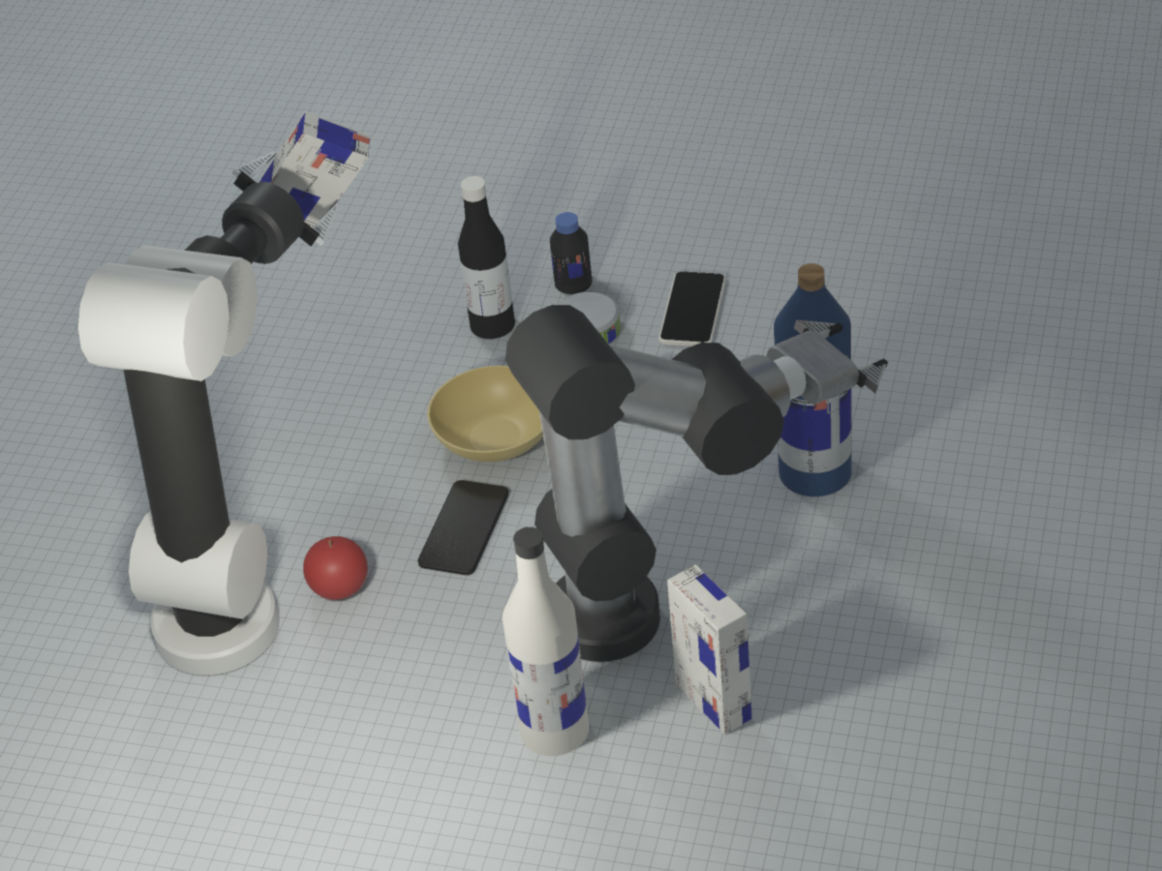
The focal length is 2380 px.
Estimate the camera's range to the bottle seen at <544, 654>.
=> about 2.47 metres
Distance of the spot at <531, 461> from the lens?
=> about 2.93 metres
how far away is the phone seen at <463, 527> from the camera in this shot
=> about 2.84 metres
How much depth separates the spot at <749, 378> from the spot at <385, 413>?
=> about 0.54 metres
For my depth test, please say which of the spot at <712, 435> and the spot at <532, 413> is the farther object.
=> the spot at <532, 413>
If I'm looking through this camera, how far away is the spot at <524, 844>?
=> about 2.50 metres
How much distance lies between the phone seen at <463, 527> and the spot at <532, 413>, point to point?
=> about 0.21 metres
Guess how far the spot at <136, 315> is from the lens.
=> about 2.44 metres
